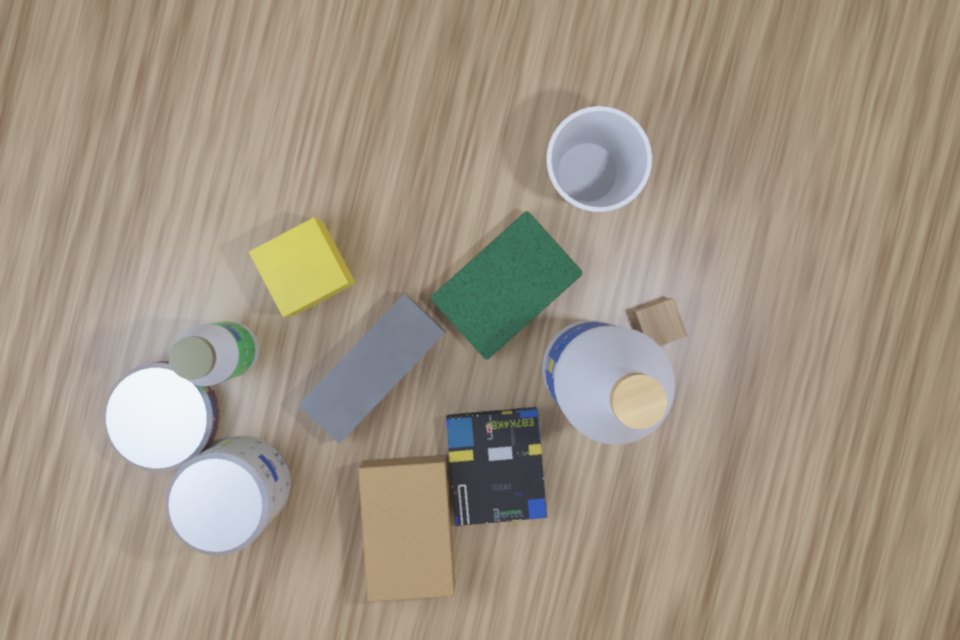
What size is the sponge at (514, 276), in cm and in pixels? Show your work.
Actual size ≈ 10.2 cm
Edges: (458, 328), (555, 241)
Size in pixels = √((555 − 458)² + (328 − 241)²) = 130 px
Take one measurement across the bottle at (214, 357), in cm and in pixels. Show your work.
Actual size ≈ 4.3 cm
Edges: (204, 324), (222, 380)
Size in pixels = √((222 − 204)² + (380 − 324)²) = 59 px
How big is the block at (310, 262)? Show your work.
Actual size ≈ 5.9 cm
Edges: (267, 285), (337, 249)
Size in pixels = √((337 − 267)² + (285 − 249)²) = 79 px
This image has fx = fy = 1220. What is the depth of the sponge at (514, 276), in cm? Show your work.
Depth = focal length × actual size / size in pixels = 1220 × 10.2 / 130 = 95.7 cm
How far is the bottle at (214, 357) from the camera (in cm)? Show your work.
Depth = focal length × actual size / size in pixels = 1220 × 4.3 / 59 = 88.9 cm
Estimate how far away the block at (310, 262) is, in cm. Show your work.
Depth = focal length × actual size / size in pixels = 1220 × 5.9 / 79 = 91.1 cm
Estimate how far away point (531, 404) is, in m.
0.972
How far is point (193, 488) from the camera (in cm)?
86.3
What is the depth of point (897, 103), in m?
0.967
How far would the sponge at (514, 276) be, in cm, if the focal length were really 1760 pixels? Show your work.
Depth = focal length × actual size / size in pixels = 1760 × 10.2 / 130 = 138.1 cm
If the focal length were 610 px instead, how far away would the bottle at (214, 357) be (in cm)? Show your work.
Depth = focal length × actual size / size in pixels = 610 × 4.3 / 59 = 44.5 cm
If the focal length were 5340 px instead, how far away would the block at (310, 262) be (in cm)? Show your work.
Depth = focal length × actual size / size in pixels = 5340 × 5.9 / 79 = 398.8 cm
